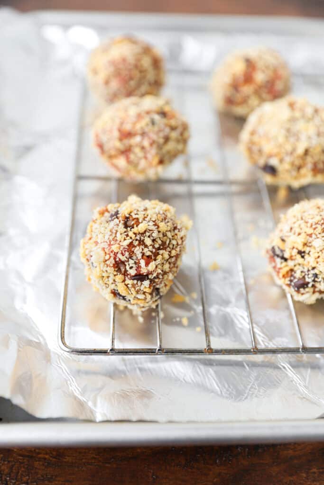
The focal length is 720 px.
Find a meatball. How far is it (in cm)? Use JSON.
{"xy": [134, 250], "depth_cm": 33.5}
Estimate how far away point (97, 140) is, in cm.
39.7
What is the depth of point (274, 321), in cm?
36.9
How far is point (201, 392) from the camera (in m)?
0.342
